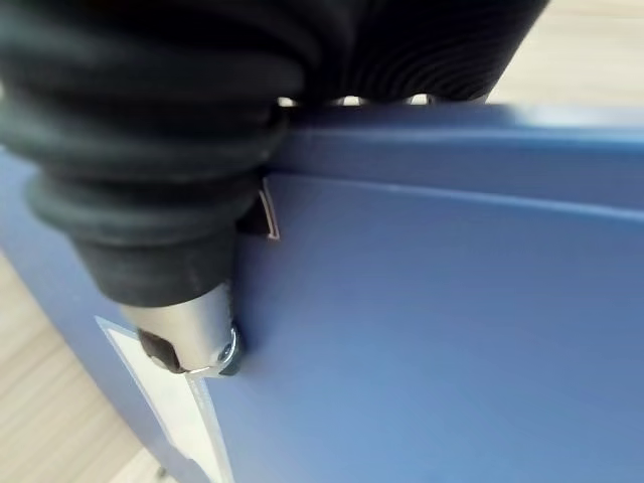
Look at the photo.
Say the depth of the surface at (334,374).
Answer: 9.8cm
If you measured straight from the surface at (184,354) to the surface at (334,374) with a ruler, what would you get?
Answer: 4.7cm
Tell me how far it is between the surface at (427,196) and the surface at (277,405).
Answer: 9.8cm
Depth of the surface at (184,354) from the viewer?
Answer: 9.9cm
